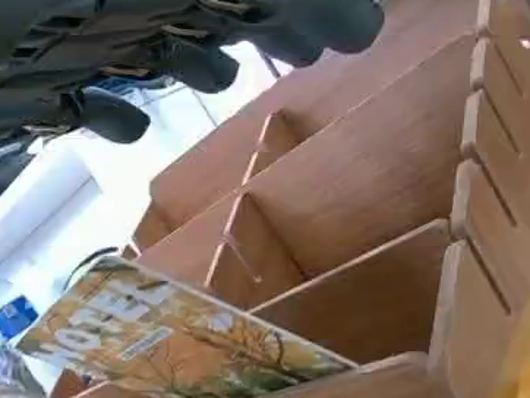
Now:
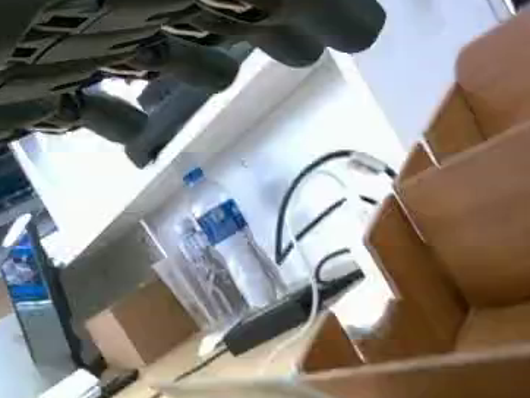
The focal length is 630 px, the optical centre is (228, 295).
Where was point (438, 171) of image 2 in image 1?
[137, 261]
